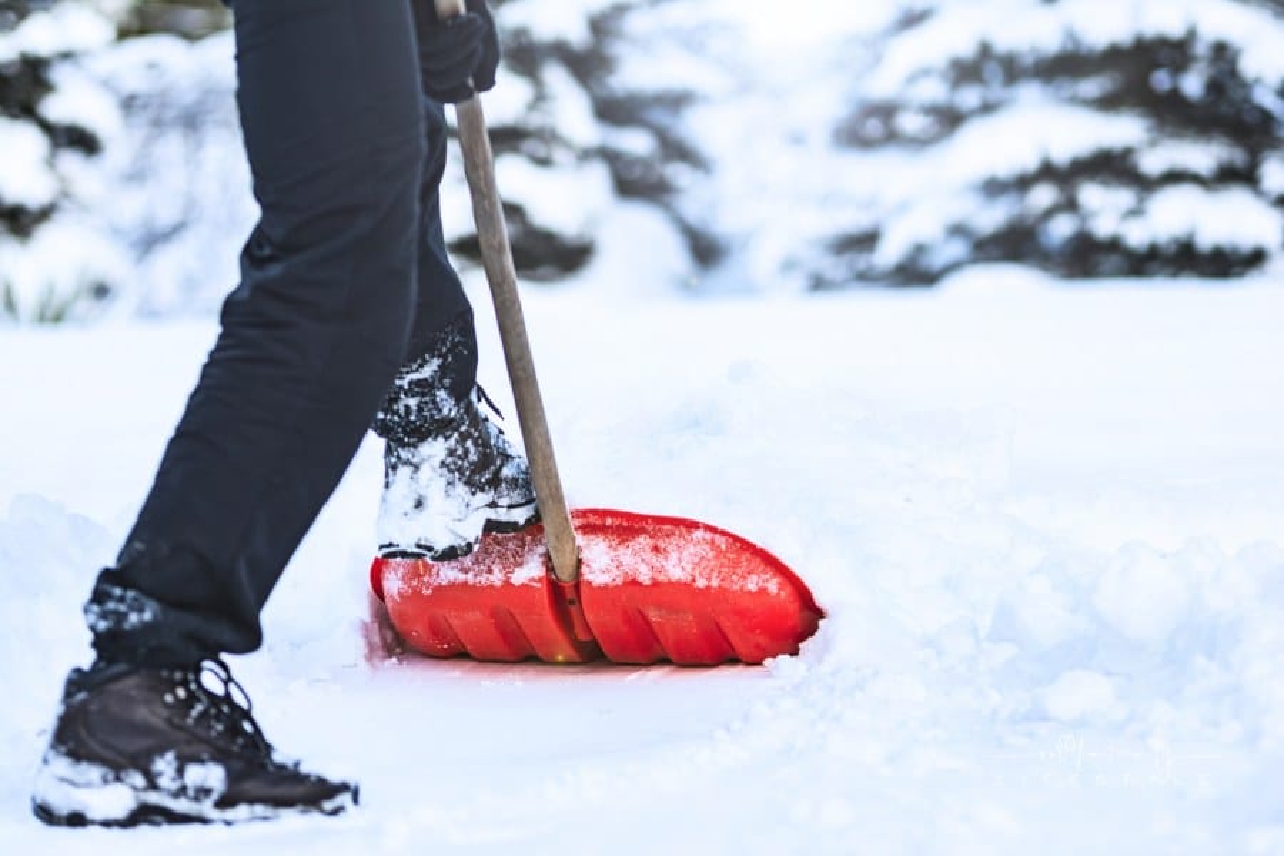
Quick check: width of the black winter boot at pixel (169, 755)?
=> approximately 0.4 feet
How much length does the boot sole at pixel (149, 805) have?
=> approximately 0.9 feet
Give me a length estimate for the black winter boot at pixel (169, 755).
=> approximately 0.9 feet
